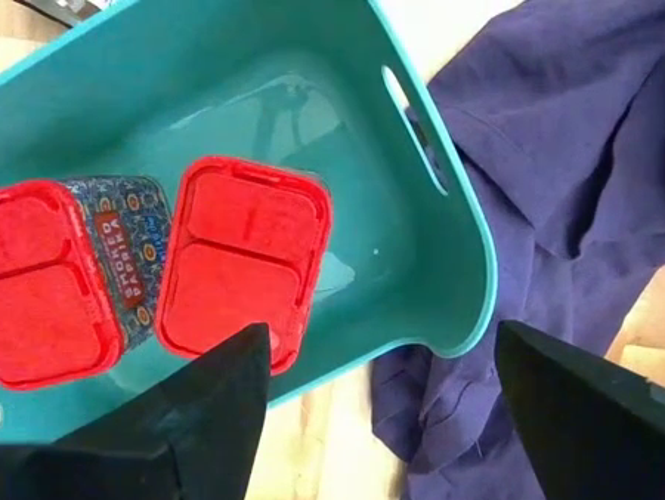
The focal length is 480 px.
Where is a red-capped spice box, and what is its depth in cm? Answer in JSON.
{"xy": [250, 234], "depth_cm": 14.7}
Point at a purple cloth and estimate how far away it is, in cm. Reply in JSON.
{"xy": [621, 102], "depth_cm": 16.0}
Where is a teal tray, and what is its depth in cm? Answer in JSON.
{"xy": [183, 80], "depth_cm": 19.8}
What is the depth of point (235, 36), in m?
0.18
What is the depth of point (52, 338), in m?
0.16
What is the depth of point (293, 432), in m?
0.26
